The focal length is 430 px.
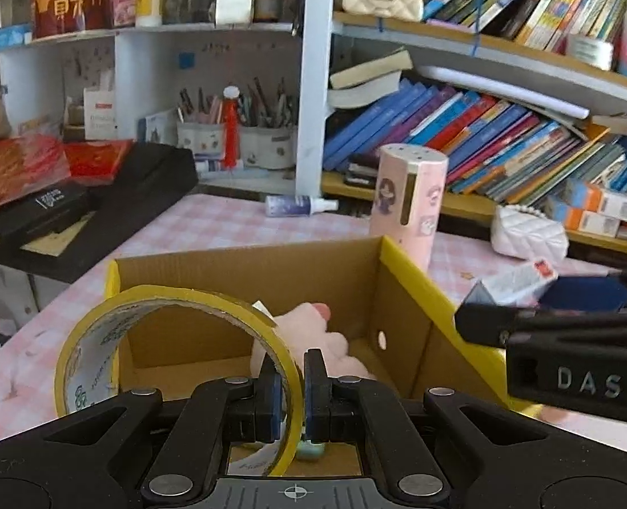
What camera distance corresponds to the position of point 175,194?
2.276 feet

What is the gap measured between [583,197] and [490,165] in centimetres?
17.7

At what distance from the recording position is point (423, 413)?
90 millimetres

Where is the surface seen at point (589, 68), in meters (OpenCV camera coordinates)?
(0.429, -0.288, 0.513)

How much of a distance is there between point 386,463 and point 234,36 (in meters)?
0.98

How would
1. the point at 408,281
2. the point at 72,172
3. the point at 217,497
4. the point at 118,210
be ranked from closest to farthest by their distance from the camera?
the point at 217,497 < the point at 408,281 < the point at 118,210 < the point at 72,172

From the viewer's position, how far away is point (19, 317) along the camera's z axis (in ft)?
3.54

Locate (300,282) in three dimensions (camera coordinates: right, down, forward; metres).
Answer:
(-0.011, 0.024, 0.359)

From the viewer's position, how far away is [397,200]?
46.8 cm

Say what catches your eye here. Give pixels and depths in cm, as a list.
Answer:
- cardboard box (388, 286): 36.5 cm

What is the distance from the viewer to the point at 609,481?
0.05m

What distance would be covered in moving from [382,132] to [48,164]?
0.59 metres

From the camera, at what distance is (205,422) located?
78 mm

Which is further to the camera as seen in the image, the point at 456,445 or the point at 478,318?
the point at 478,318

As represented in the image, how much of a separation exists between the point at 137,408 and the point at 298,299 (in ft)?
0.94

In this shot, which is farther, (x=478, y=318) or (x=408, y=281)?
(x=408, y=281)

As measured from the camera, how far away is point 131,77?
75.6 centimetres

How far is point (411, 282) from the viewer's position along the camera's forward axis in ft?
1.08
